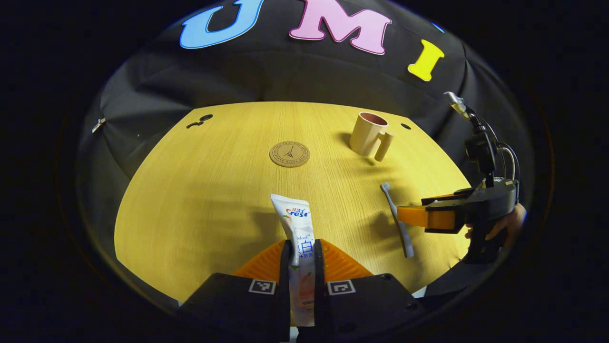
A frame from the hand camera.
The white toothpaste tube is how far from the camera? A rough figure will do. Say it as you would aloud.
Thirteen centimetres.
Ranking point <197, 241> and the yellow wooden table at <199, 200> by distance from the camera, which comes out farther?
The yellow wooden table at <199, 200>.
Where in the image can you see a beige handled cup?
<368, 135>
